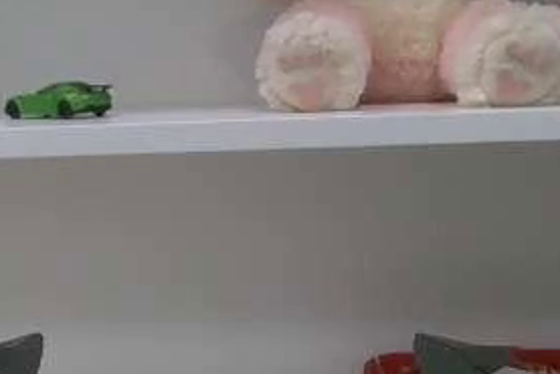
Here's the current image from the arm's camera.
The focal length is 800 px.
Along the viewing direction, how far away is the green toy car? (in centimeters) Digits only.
52.6
